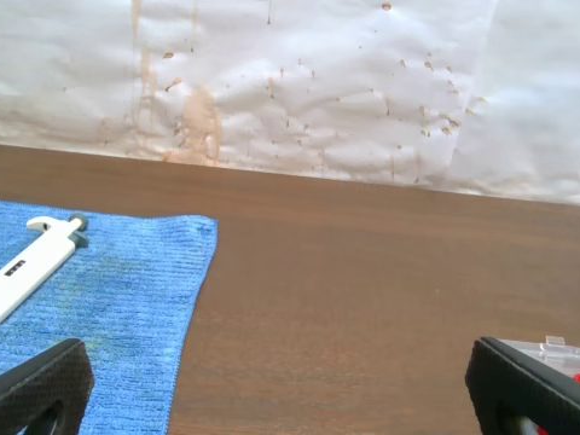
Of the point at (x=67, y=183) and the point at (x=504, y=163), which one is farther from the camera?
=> point at (x=504, y=163)
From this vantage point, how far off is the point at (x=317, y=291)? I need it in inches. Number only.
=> 15
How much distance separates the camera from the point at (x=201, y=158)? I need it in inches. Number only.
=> 24
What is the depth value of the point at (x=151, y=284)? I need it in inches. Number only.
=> 14
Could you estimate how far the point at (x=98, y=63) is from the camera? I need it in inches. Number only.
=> 21
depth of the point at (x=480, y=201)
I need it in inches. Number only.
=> 24
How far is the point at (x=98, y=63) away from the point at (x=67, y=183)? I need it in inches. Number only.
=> 7
